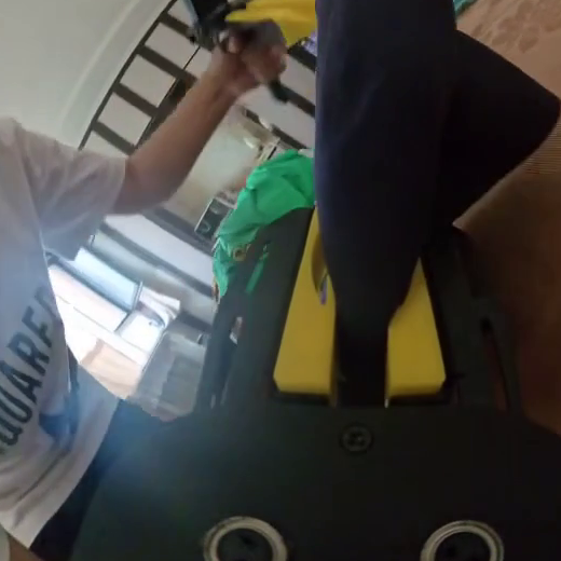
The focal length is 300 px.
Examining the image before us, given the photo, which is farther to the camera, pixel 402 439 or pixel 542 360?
pixel 542 360

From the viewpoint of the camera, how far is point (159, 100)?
3.556 metres

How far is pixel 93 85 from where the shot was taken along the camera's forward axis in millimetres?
3222

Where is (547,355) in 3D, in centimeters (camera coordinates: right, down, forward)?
(19.9, 7.4, 17.7)

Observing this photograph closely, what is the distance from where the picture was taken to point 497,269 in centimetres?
25.6

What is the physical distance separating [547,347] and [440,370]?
8.21 inches

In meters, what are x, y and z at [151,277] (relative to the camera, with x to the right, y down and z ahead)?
(-1.915, 0.029, 4.442)

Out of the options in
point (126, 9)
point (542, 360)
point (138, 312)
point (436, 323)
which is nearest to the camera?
point (436, 323)

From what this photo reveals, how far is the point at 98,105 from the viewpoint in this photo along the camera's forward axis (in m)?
3.441

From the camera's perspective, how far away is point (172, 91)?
3584 mm

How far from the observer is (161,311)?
4.477 m

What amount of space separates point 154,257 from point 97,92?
243.6 centimetres

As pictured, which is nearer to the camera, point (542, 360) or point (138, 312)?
point (542, 360)

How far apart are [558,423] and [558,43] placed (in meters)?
0.497

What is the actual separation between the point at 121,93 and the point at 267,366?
472.6 centimetres

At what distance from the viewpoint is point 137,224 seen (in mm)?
4164

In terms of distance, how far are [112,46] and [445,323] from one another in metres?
4.771

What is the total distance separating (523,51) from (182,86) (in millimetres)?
4346

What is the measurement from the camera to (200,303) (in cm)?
453.7

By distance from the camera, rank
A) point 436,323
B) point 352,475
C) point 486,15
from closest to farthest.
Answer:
1. point 352,475
2. point 436,323
3. point 486,15

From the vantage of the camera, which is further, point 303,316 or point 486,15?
point 486,15

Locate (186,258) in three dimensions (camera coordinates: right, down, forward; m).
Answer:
(-1.375, -0.275, 4.401)

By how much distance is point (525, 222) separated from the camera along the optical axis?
0.235m
